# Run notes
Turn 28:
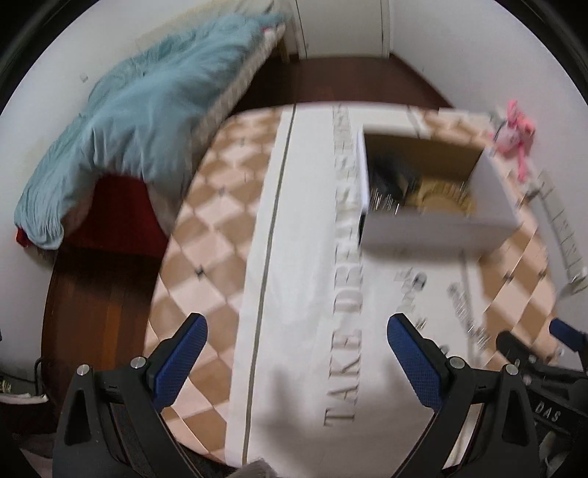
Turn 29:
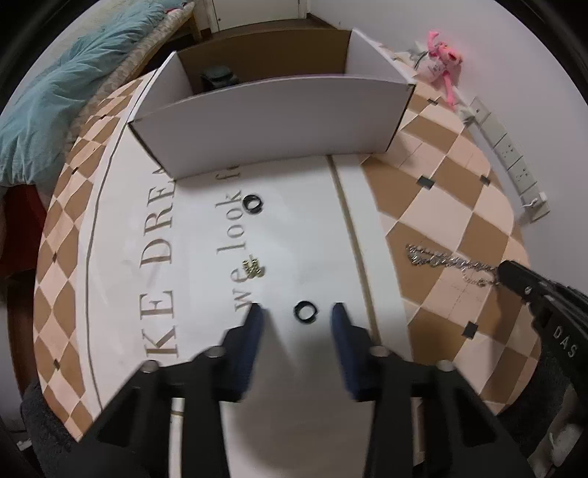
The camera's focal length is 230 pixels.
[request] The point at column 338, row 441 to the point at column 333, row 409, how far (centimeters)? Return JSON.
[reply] {"result_cm": 2.6}
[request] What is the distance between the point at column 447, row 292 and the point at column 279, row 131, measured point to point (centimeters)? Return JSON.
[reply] {"result_cm": 15.6}
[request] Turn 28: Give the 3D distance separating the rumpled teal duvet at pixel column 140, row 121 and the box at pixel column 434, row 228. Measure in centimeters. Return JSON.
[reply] {"result_cm": 45.3}
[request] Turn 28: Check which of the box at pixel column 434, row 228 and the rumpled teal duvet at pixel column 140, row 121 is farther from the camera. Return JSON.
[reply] {"result": "rumpled teal duvet"}
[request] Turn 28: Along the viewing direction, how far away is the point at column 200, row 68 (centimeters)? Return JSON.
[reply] {"result_cm": 37.8}
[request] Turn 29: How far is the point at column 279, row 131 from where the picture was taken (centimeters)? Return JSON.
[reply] {"result_cm": 13.2}
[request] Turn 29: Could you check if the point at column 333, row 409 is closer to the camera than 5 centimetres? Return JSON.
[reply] {"result": false}
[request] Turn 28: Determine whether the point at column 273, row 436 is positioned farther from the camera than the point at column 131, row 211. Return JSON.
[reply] {"result": false}
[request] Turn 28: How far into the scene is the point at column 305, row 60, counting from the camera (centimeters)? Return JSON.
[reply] {"result_cm": 161.0}
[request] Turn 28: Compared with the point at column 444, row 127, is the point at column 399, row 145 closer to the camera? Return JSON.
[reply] {"result": true}
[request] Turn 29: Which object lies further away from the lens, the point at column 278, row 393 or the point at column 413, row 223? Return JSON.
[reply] {"result": "point at column 413, row 223"}
